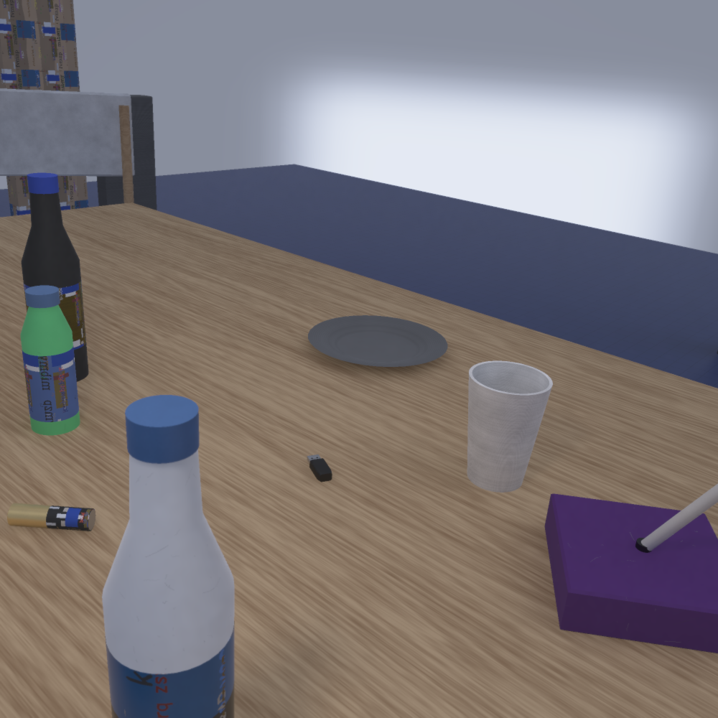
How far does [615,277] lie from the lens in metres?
3.865

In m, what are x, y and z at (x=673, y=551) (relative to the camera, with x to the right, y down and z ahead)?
(0.241, 0.148, 0.570)

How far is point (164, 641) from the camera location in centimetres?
32.3

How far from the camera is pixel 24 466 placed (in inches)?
27.09

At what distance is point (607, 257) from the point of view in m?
4.259

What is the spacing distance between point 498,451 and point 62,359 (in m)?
0.426

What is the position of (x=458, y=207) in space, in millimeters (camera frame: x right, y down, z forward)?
(715, -1087, 5341)

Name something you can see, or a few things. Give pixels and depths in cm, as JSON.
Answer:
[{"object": "bottle", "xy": [49, 364], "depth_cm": 71.5}, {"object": "plate", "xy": [378, 341], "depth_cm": 103.0}]

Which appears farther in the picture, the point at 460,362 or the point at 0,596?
the point at 460,362

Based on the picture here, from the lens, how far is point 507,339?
1.081 meters

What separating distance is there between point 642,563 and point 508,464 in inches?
6.32

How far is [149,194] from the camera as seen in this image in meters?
3.875

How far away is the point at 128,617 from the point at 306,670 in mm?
198

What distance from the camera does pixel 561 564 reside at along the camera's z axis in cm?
55.7

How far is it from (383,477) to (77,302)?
1.314 ft

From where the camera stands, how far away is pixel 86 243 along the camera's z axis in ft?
4.651

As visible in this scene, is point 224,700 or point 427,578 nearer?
point 224,700

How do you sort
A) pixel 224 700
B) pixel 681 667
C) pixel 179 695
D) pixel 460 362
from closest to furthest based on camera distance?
pixel 179 695, pixel 224 700, pixel 681 667, pixel 460 362
